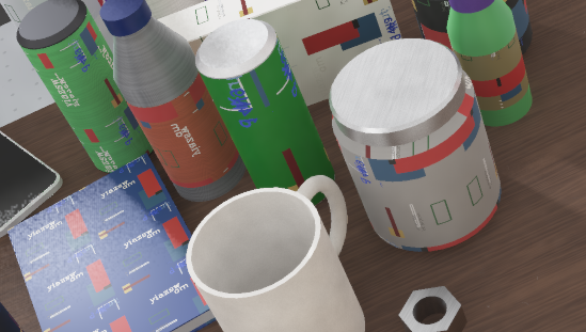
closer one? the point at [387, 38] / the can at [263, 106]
can at [263, 106]

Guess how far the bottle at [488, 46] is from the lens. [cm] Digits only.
72.8

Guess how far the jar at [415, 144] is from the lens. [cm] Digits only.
65.3

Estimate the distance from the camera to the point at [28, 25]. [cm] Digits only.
79.5

